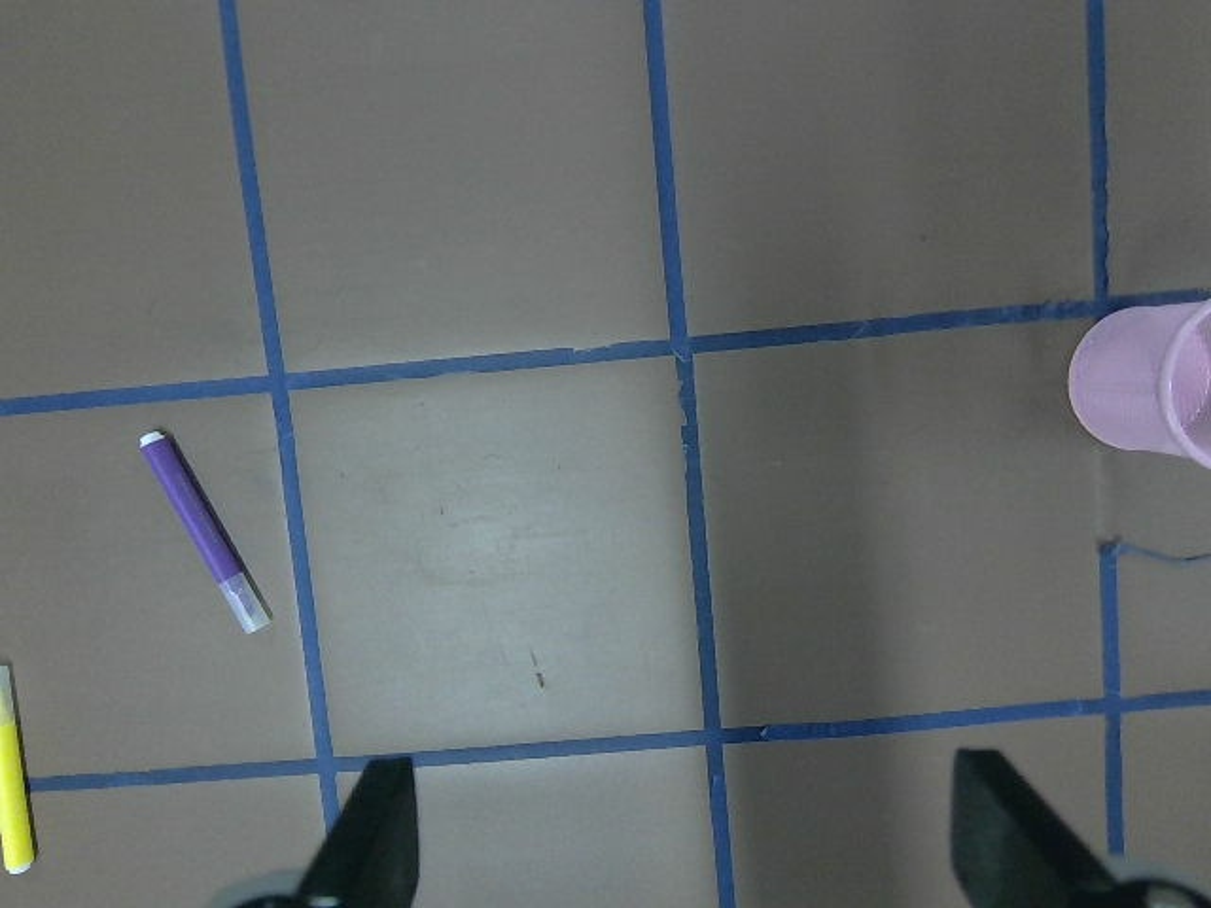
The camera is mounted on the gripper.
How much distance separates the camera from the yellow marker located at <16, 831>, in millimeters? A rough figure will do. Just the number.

552

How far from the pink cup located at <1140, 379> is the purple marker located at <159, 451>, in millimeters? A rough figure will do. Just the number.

537

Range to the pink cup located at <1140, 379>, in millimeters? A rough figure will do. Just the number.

429

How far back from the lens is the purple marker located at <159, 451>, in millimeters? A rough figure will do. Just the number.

522

